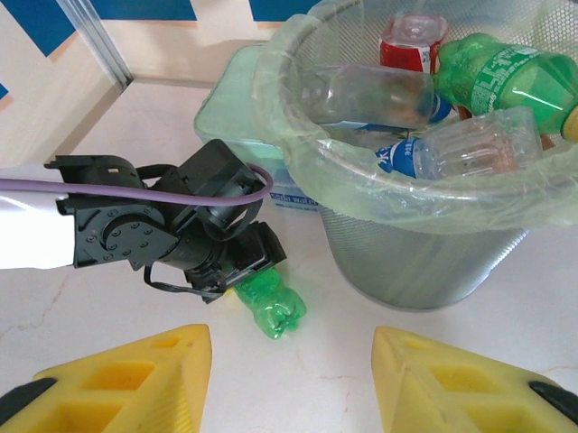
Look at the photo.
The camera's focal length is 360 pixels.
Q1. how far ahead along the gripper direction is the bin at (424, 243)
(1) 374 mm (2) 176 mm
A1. (2) 176 mm

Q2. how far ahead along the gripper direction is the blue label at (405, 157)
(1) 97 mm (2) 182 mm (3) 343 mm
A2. (2) 182 mm

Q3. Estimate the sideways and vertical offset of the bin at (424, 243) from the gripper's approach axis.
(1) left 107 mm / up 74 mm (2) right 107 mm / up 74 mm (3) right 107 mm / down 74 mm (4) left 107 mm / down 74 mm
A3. (3) right 107 mm / down 74 mm

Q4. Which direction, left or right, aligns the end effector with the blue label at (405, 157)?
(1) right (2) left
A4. (1) right

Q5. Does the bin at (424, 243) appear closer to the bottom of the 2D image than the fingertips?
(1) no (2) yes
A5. (1) no

